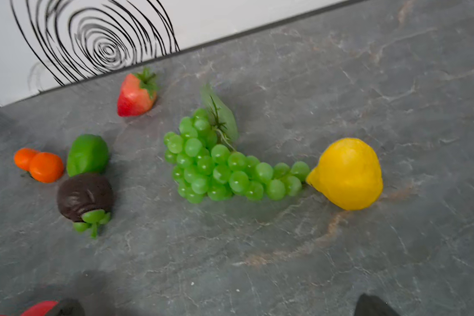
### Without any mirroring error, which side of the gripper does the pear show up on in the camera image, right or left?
Right.

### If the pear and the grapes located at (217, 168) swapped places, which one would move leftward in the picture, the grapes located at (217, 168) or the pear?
The pear.

